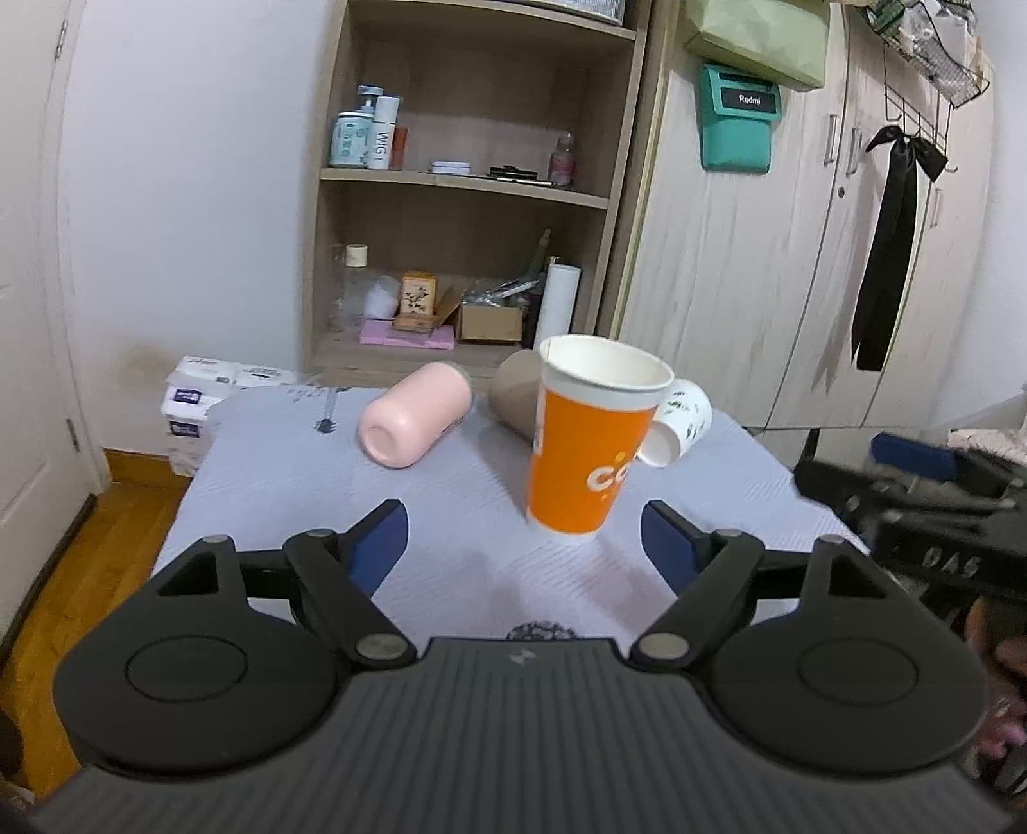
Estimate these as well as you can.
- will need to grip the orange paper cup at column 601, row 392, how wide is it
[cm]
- About 6.9 cm.
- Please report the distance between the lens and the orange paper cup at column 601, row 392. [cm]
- It's roughly 26.5 cm from the lens.
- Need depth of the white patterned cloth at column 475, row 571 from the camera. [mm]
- 289 mm from the camera.
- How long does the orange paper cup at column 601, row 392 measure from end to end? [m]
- I'd say 0.138 m.
